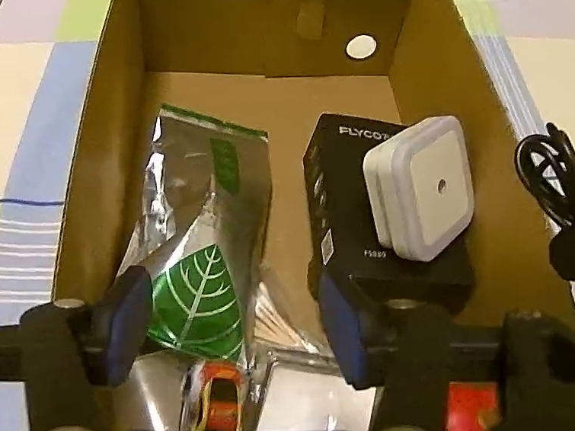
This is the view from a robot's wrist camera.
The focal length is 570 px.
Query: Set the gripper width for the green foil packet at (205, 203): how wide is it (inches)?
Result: 3.1 inches
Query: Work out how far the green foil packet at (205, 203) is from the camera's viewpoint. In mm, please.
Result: 321 millimetres
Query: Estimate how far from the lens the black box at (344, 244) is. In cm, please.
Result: 29.5 centimetres
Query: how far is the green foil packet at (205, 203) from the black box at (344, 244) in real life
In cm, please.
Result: 8.2 centimetres
